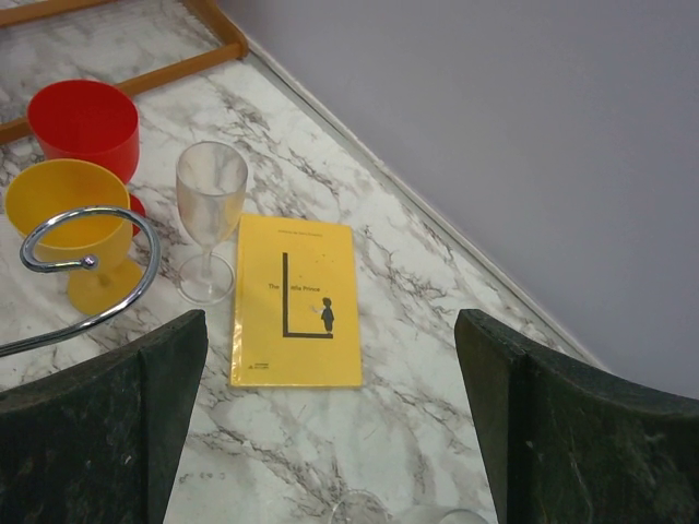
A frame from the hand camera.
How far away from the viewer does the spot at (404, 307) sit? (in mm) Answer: 578 mm.
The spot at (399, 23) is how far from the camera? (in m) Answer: 0.536 m.
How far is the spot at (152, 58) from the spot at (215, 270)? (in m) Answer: 0.355 m.
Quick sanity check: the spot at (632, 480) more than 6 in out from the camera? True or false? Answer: False.
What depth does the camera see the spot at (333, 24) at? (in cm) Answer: 59.7 cm.
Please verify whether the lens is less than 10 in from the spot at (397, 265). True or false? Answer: False.
